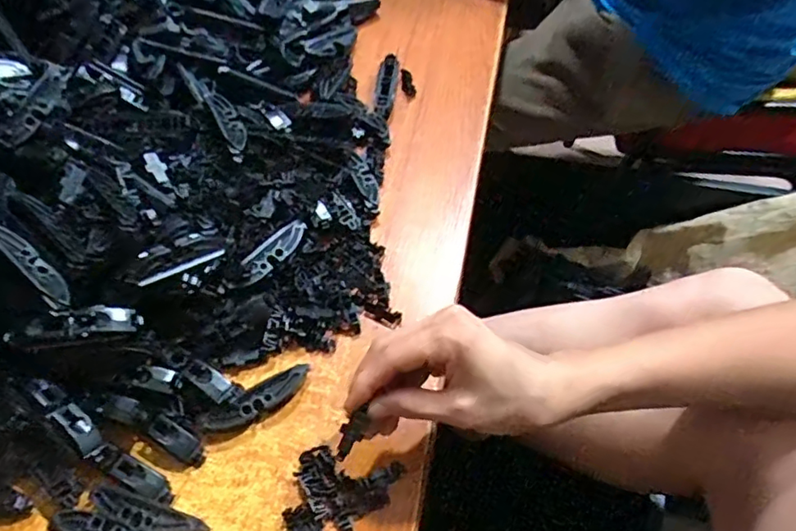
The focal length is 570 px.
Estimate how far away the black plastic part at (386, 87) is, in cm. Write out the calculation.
Endpoints: (392, 54), (380, 117)
Physical size ≈ 6.0 cm
Apparent size = sqrt((392 - 380)^2 + (117 - 54)^2) = 64 px
Depth = focal length * physical size / apparent size = 570 * 6.0 / 64 = 53.4 cm
